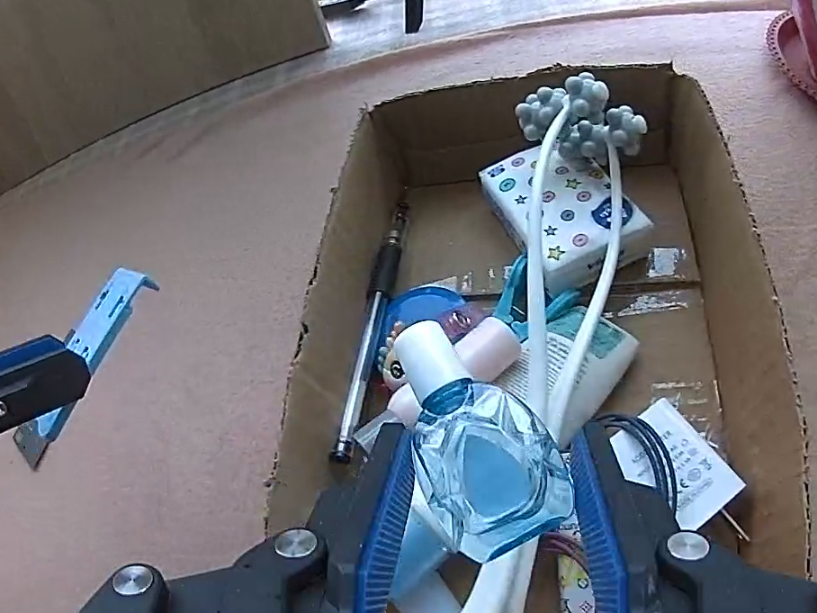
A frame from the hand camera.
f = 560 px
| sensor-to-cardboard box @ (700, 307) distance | 0.24m |
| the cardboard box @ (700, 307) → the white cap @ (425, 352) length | 0.16m |
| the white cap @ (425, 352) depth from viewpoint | 0.13m |
